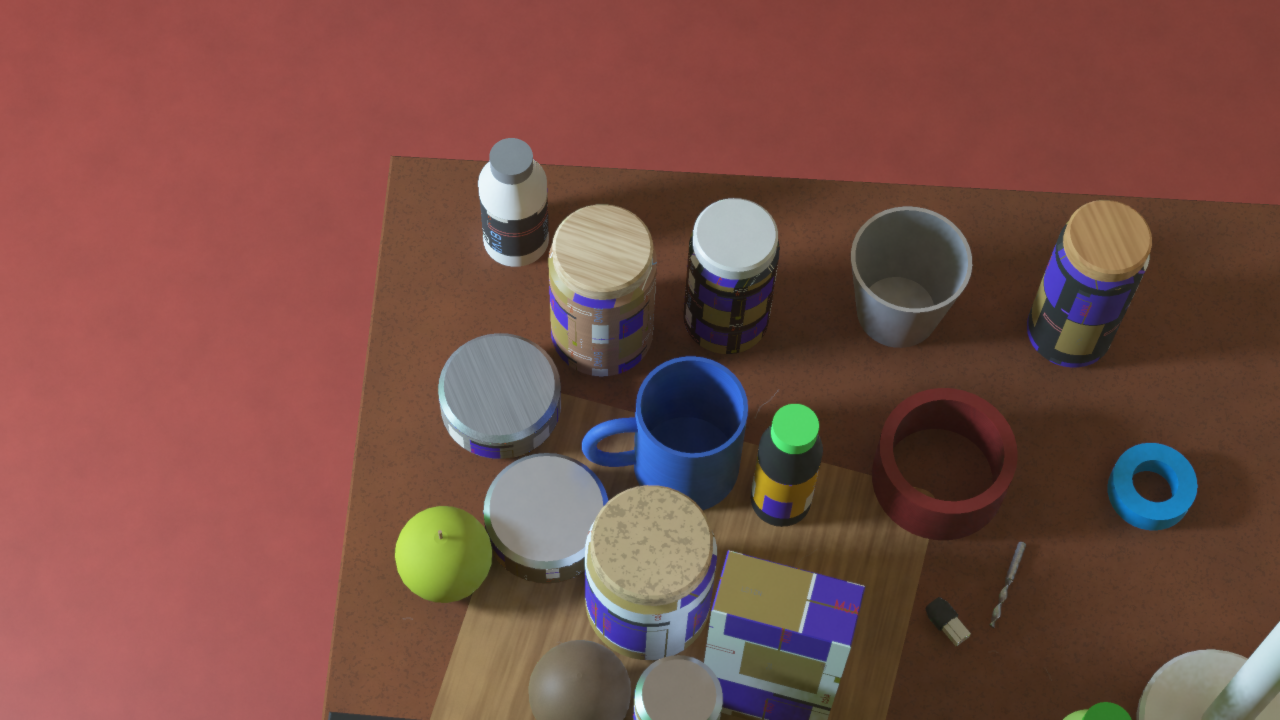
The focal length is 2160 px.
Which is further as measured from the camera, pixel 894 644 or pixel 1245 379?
pixel 1245 379

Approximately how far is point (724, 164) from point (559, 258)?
3.452 ft

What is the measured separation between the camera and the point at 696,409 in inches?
59.60

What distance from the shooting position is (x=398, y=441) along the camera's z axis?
1.518 meters

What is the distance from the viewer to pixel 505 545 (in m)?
1.447

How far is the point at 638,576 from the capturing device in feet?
4.443

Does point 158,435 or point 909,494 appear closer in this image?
point 909,494

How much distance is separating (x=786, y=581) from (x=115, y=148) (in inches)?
55.76

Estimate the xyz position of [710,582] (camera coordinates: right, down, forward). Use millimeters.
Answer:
(45, 142, 1379)

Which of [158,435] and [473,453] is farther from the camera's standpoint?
[158,435]

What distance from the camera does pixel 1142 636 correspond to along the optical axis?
146.4 cm

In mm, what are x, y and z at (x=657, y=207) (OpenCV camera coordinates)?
(13, -113, 1608)

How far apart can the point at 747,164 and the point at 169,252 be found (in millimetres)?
658

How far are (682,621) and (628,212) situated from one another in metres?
0.278

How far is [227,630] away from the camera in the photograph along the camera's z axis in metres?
2.207

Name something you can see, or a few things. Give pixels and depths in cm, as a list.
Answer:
- box (780, 638): 128.1 cm

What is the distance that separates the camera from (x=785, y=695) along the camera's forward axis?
1368 millimetres

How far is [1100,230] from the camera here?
144.3cm
